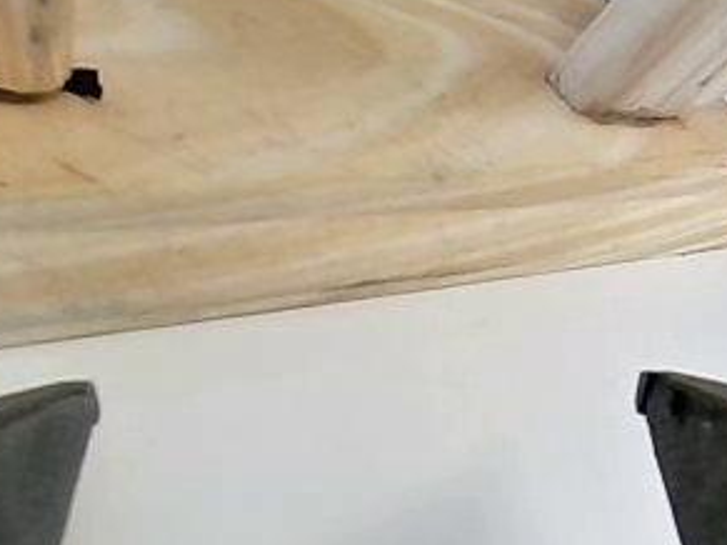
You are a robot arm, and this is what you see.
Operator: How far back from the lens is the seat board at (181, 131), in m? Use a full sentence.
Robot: The seat board at (181, 131) appears at a camera distance of 0.129 m.
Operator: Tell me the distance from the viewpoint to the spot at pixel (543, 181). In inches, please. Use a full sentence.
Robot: Seen from the camera, the spot at pixel (543, 181) lies at a depth of 6.3 in.
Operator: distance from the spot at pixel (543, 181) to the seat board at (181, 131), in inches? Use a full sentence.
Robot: The actual distance between the spot at pixel (543, 181) and the seat board at (181, 131) is close to 3.0 in.
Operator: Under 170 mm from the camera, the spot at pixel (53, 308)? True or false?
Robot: true
